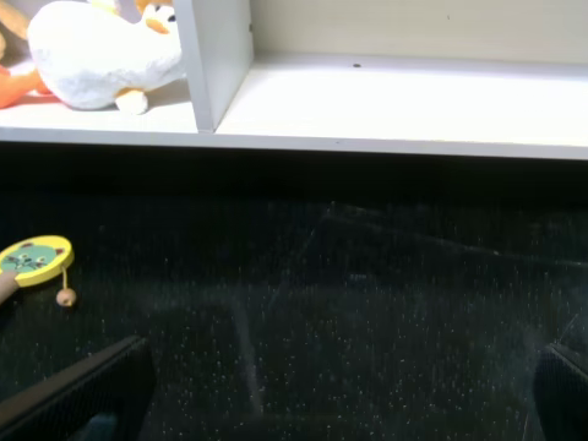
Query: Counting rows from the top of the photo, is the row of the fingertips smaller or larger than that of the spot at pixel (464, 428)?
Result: Smaller
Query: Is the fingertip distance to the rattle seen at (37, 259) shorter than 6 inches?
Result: No
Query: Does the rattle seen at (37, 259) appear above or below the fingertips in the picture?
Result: Above
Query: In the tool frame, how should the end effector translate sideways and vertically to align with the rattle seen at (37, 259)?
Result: 9.1 inches left, then 3.5 inches down
